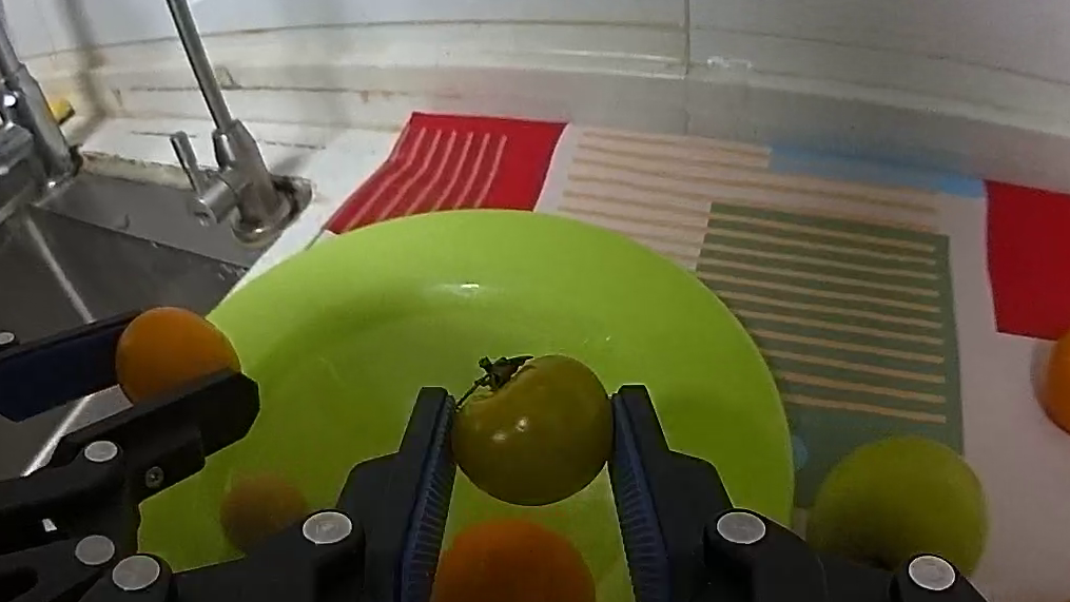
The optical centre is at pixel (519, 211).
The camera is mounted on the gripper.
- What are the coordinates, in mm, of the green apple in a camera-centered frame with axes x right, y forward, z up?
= (86, 123, -63)
